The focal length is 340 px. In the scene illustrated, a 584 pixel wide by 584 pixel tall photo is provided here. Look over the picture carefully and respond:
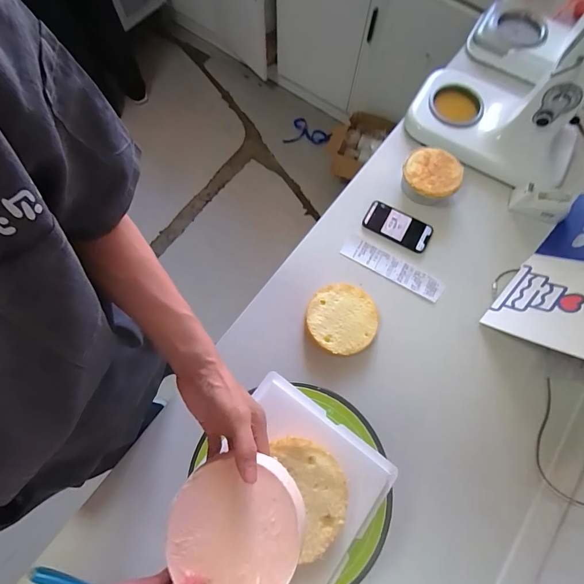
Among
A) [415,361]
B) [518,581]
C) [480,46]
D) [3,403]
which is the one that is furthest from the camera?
[480,46]

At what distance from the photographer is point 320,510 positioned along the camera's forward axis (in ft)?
1.44

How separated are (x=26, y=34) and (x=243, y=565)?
473 mm

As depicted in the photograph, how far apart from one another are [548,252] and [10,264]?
91.3 centimetres

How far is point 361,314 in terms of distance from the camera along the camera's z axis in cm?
67.9

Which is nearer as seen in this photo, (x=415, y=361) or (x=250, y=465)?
(x=250, y=465)

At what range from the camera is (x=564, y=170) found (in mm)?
870

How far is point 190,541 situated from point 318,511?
0.17 metres

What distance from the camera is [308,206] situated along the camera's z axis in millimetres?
1643

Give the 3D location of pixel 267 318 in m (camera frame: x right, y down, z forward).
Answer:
(-0.069, 0.074, 0.958)

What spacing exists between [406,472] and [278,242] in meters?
1.21

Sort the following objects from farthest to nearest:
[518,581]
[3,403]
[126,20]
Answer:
[126,20] > [518,581] > [3,403]

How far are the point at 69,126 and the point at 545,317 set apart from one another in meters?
0.78

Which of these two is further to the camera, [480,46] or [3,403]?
[480,46]

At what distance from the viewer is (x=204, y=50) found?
1953 mm

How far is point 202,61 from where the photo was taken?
189.7cm

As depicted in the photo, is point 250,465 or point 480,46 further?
point 480,46

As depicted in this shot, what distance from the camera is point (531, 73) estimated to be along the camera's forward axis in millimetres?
889

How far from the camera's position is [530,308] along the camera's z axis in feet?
2.19

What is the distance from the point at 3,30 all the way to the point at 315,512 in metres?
0.54

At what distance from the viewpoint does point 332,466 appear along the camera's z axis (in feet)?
1.49

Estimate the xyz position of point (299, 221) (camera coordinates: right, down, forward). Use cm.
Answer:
(3.8, -34.1, 164.2)

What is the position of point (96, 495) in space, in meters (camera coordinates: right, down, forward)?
(-0.360, 0.376, 0.626)
